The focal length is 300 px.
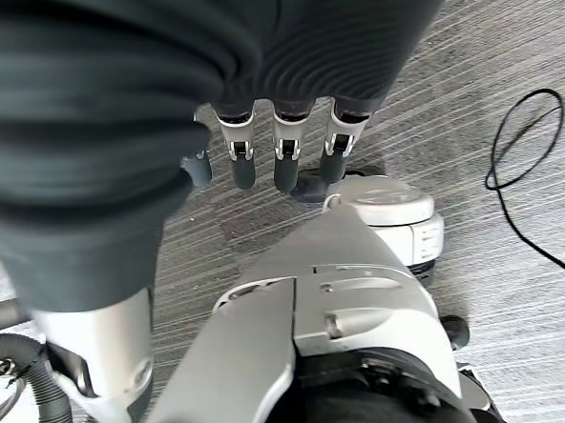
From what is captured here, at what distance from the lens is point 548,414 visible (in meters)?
0.634

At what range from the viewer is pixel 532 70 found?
1.714 feet

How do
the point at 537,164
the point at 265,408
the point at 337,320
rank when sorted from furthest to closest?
1. the point at 537,164
2. the point at 337,320
3. the point at 265,408

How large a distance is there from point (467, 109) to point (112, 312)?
640mm

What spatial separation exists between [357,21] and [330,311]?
0.078 meters

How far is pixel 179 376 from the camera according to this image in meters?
0.082

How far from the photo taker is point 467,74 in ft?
1.786

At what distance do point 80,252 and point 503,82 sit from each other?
666 mm

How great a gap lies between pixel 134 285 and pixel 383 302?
0.073m

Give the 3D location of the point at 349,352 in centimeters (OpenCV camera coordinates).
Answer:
(1.8, 3.8, 8.2)

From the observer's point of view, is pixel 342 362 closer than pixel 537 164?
Yes

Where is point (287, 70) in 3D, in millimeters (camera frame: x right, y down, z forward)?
(1, -36, 78)

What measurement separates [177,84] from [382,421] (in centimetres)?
7.8

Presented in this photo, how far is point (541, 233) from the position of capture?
0.573 metres

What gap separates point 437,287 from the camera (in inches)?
25.14

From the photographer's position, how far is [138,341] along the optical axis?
0.067m

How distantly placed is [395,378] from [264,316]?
41mm

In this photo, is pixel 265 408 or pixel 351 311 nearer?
pixel 265 408

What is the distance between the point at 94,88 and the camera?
0.135ft

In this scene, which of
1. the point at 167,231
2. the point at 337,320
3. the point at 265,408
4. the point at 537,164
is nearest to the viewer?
the point at 265,408

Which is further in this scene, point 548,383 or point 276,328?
point 548,383

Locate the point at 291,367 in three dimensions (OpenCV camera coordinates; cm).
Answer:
(0.2, 4.0, 7.5)

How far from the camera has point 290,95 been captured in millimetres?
92
